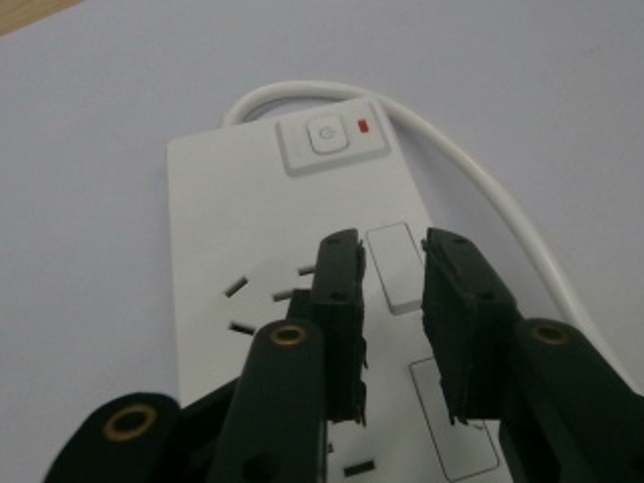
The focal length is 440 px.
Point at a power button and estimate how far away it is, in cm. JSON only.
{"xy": [329, 141], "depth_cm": 16.0}
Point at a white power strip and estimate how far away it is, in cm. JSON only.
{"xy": [296, 176], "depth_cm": 15.5}
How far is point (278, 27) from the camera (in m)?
0.24
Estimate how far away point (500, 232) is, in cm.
16.8
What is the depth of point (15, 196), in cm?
18.9
